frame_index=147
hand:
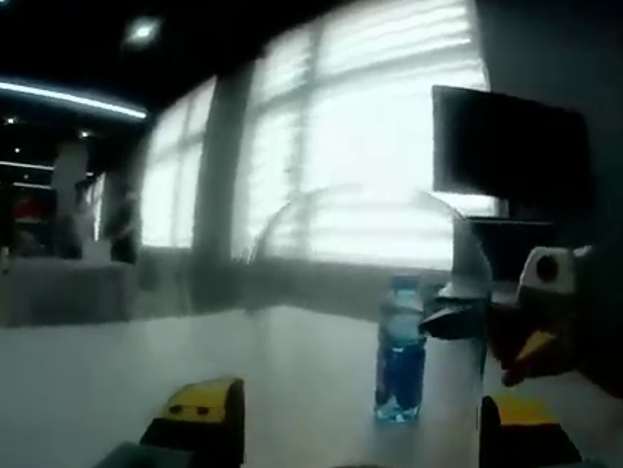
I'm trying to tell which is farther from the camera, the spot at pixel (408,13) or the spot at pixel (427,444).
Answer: The spot at pixel (408,13).
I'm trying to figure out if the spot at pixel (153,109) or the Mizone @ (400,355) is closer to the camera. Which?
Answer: The Mizone @ (400,355).
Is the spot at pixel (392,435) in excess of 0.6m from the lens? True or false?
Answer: False.
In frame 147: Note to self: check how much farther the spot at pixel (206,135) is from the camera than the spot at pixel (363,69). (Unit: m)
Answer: Roughly 1.03m.
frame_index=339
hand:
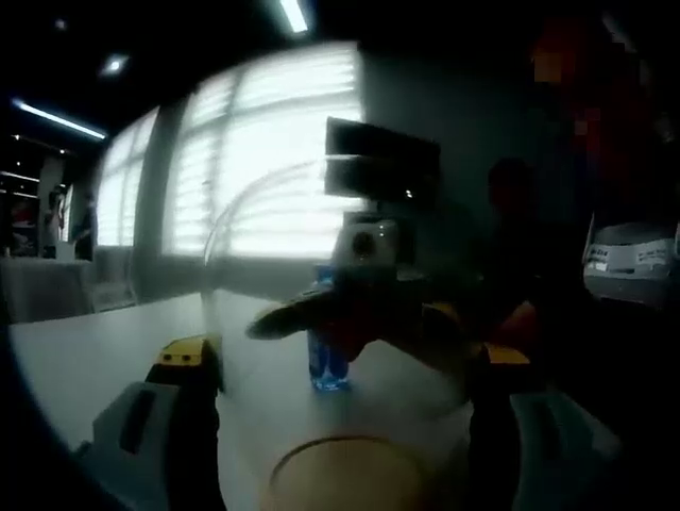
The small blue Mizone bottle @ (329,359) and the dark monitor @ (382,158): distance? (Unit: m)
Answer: Roughly 0.89m.
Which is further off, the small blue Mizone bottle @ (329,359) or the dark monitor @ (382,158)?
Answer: The dark monitor.
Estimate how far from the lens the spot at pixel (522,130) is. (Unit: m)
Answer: Roughly 1.02m.
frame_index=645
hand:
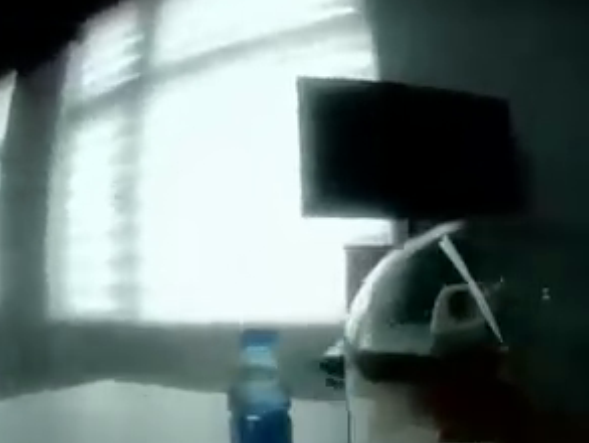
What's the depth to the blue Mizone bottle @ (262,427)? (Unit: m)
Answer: Roughly 0.41m.
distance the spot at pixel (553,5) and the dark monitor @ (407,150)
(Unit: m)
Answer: Roughly 0.92m.
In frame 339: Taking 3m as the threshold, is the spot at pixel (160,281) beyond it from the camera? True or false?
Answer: False.
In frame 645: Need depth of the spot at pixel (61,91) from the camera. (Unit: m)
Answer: Roughly 2.23m.
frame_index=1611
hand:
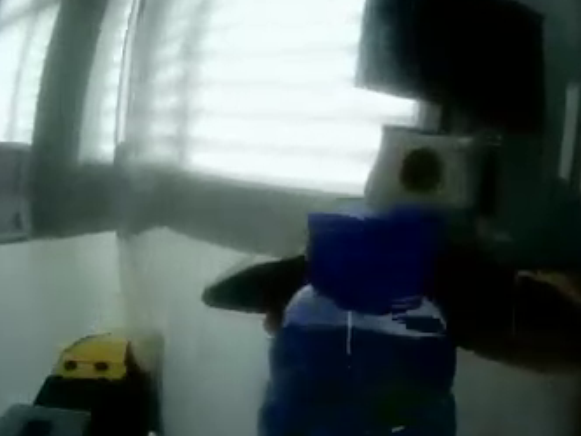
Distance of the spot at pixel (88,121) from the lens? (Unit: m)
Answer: Roughly 1.81m.
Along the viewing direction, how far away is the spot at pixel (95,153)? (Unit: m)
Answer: Roughly 1.80m.
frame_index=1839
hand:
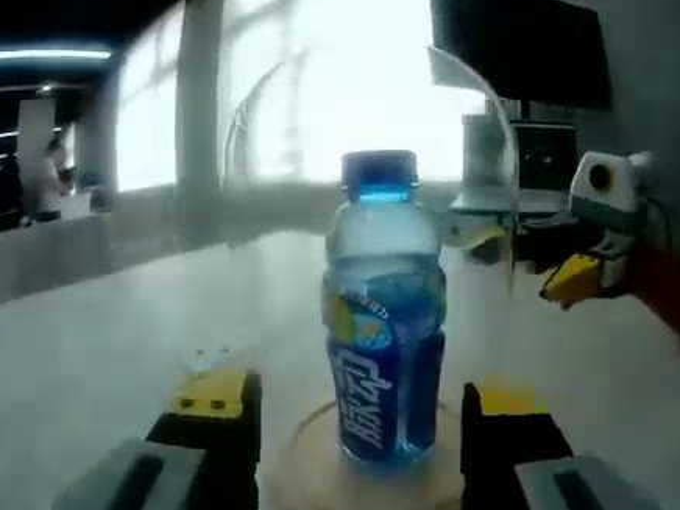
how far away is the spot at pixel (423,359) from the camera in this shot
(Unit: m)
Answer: Roughly 0.17m.
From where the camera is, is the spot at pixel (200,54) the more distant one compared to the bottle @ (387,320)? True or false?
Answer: True.
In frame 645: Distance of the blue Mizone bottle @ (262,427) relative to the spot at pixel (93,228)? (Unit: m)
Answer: Roughly 1.79m.
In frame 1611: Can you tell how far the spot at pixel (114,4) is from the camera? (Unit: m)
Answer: Roughly 1.76m.
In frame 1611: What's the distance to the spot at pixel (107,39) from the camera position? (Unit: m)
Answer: Roughly 1.76m.
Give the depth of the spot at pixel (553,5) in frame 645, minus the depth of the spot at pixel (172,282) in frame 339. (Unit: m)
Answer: -0.31m.
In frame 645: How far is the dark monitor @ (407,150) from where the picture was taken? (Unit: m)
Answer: Roughly 1.08m.
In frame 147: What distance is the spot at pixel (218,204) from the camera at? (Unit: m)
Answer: Roughly 2.44m.
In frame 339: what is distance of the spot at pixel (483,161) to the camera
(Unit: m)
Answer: Roughly 1.11m.
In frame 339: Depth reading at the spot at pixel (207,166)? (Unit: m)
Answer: Roughly 1.48m.
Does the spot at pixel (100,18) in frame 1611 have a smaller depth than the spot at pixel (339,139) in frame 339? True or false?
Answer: False.
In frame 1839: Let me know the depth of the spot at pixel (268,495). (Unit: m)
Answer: Roughly 0.19m.
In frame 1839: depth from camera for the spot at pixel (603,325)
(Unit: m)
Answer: Roughly 0.36m.
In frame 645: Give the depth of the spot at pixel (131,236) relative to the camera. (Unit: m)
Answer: Roughly 1.81m.
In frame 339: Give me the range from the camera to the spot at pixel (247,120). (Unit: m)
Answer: Roughly 1.44m.
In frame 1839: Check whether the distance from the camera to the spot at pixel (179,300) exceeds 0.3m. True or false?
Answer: True.
